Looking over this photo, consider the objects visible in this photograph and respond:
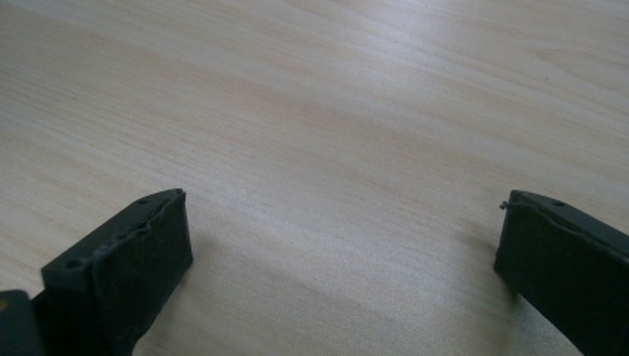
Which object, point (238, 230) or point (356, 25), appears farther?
point (356, 25)

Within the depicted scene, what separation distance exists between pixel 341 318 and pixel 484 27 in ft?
0.465

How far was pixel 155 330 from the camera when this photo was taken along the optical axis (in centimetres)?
9.0

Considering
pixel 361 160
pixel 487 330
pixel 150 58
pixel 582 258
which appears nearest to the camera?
pixel 582 258

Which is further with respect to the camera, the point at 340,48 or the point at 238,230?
the point at 340,48

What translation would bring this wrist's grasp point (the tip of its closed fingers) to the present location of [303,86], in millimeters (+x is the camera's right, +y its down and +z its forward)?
(-13, -43, 18)

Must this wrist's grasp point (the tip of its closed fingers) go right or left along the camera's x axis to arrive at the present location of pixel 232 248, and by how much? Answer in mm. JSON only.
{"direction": "left", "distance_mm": 34}

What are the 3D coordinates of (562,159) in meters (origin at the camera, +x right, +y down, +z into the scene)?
(0.091, -0.007, 0.117)

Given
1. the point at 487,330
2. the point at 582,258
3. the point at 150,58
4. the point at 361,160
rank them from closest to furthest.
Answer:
1. the point at 582,258
2. the point at 487,330
3. the point at 361,160
4. the point at 150,58

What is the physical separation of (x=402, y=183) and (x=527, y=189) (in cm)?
4.3

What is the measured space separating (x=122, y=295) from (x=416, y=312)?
7.5 centimetres

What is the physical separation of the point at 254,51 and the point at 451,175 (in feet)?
0.312

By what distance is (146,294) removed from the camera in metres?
0.065

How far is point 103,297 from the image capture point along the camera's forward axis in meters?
0.053

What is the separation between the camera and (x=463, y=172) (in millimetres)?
114

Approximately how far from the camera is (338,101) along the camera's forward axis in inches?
5.01

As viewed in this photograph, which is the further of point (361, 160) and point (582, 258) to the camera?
point (361, 160)

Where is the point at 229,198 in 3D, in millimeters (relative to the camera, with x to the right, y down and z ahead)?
(-28, 7, 108)

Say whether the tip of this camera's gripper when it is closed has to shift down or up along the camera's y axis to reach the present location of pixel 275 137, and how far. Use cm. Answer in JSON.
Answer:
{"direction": "up", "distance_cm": 2.2}

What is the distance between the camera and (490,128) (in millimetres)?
123

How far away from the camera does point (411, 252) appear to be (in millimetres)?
101

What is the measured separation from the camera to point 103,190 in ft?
0.357

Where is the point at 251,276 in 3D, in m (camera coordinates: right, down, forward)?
(-0.019, 0.030, 0.097)

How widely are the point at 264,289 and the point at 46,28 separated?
15.2cm

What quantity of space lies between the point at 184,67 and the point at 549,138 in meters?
0.147

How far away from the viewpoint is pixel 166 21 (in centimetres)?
14.6

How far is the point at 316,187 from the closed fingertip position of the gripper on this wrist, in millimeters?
9
